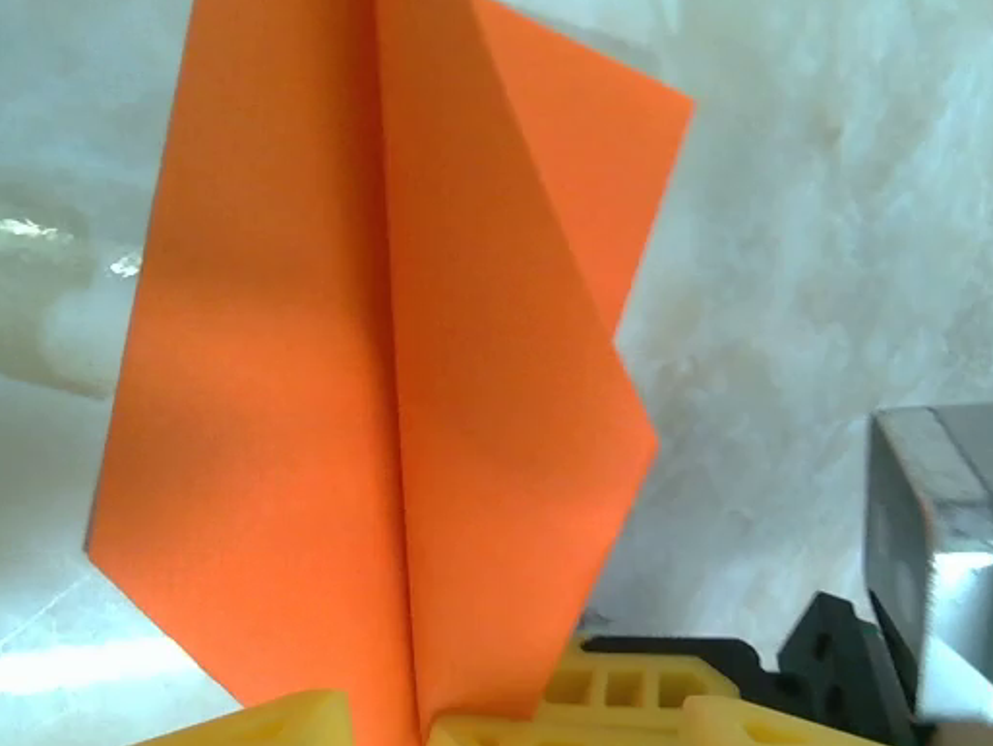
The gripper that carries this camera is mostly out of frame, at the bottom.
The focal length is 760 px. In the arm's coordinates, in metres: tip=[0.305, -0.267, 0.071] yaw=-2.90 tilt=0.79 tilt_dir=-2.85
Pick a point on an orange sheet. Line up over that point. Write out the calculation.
Orange sheet: at (378, 452)
Going straight down, the gripper lands at: (277, 552)
Error right in the image: about 0.022 m
Error up in the image: about 0.012 m
Image right, in the arm's axes = (cos(yaw), sin(yaw)) = (cos(-2.90), sin(-2.90)) = (-0.971, -0.239)
Image up, in the arm's axes = (-sin(yaw), cos(yaw)) = (0.239, -0.971)
Move = error right * image right + error up * image up = 0.022 * (-0.971, -0.239) + 0.012 * (0.239, -0.971) = (-0.018, -0.017) m
New position = tip + move = (0.305, -0.267) + (-0.018, -0.017) = (0.287, -0.284) m
Length of the move = sqrt((-0.018)^2 + (-0.017)^2) = 0.025 m
Lined up already (within 0.02 m)? 0.025 >= 0.02, so no
